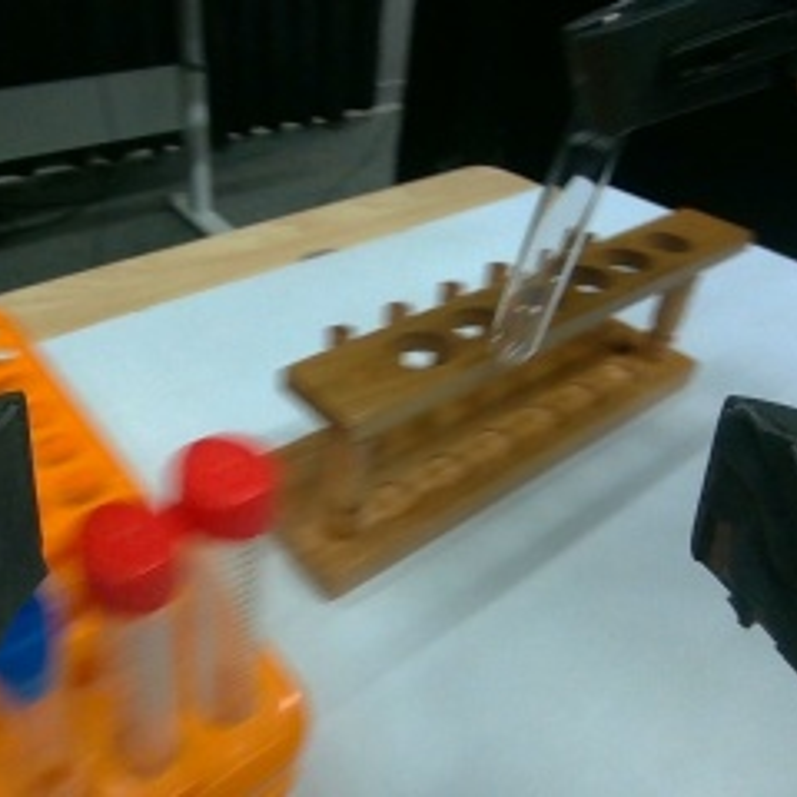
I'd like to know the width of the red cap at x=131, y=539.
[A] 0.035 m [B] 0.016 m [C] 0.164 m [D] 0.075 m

[B]

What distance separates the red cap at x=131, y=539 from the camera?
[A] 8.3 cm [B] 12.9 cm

[B]

